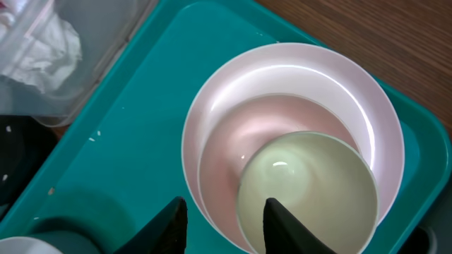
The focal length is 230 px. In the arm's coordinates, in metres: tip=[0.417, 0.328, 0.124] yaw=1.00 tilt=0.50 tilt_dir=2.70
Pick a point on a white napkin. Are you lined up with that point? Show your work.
White napkin: at (43, 65)
Going straight down, the gripper lands at: (233, 173)
Error right in the picture ≈ -0.183 m
Error up in the picture ≈ 0.100 m
Picture right, in the arm's axes = (cos(yaw), sin(yaw)) = (cos(1.00), sin(1.00)) = (0.540, 0.841)
Picture up, in the arm's axes = (-sin(yaw), cos(yaw)) = (-0.841, 0.540)
Move = error right × picture right + error up × picture up = -0.183 × (0.540, 0.841) + 0.100 × (-0.841, 0.540) = (-0.183, -0.100) m
Target = tip + move = (0.417, 0.328) + (-0.183, -0.100) = (0.234, 0.228) m
Distance to move = √((-0.183)² + (-0.100)²) = 0.209 m
Lined up (within 0.02 m)? 0.209 ≥ 0.02, so no
